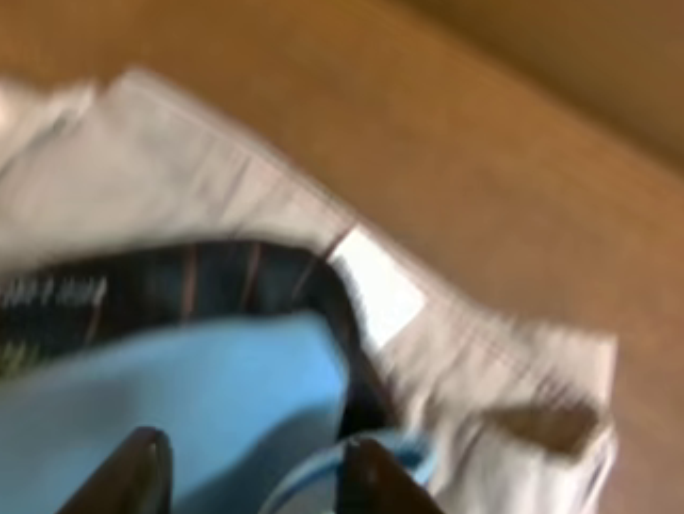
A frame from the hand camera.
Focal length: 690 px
Is pixel column 99, row 244 nearer the camera than pixel column 86, row 15, or is it the reverse?

pixel column 99, row 244

Work out how far pixel column 425, row 152 is from the camera's viewpoint.

29.6 cm

How far does the camera sit from pixel column 346, row 33?

30.2 cm

Need depth of pixel column 533, row 50 from the camera.

30.3 cm

distance camera pixel column 380, row 94

29.8 cm

Depth to pixel column 621, row 466, please.

28.3 cm

Give me the direct distance from pixel column 380, row 94 to pixel column 533, row 50.

6.8 cm

